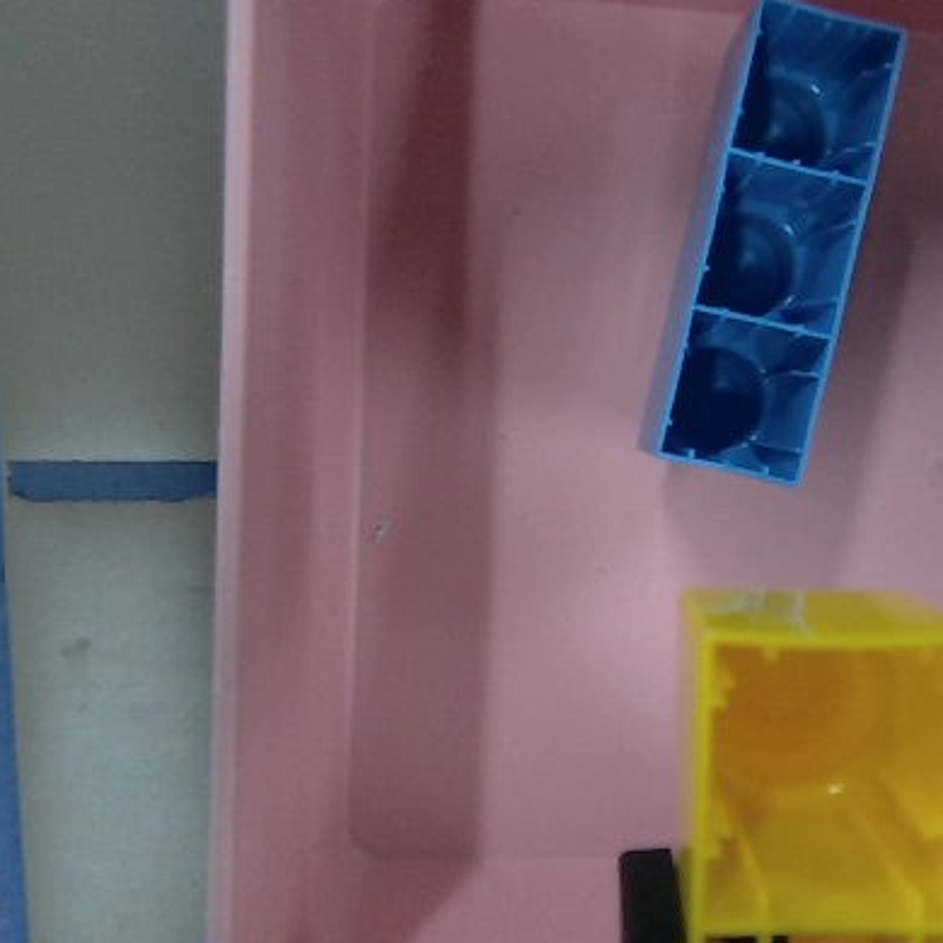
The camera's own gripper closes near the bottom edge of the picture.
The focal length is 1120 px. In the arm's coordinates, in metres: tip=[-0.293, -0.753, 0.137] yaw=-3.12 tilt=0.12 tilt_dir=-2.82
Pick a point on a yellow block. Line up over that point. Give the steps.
Yellow block: pixel (847, 709)
Spot straight below the gripper: (611, 689)
Gap right in the picture: about 0.019 m
Gap up in the picture: about 0.031 m
Picture right, in the arm's axes = (cos(yaw), sin(yaw)) = (cos(-3.12), sin(-3.12)) = (-1.000, -0.022)
Picture up, in the arm's axes = (-sin(yaw), cos(yaw)) = (0.022, -1.000)
Move = gap right * picture right + gap up * picture up = 0.019 * (-1.000, -0.022) + 0.031 * (0.022, -1.000) = (-0.018, -0.031) m
Goal = tip + move = (-0.293, -0.753) + (-0.018, -0.031) = (-0.311, -0.784) m
Length of the move = sqrt((-0.018)^2 + (-0.031)^2) = 0.036 m
Lined up before moving (within 0.02 m)? 0.036 >= 0.02, so no
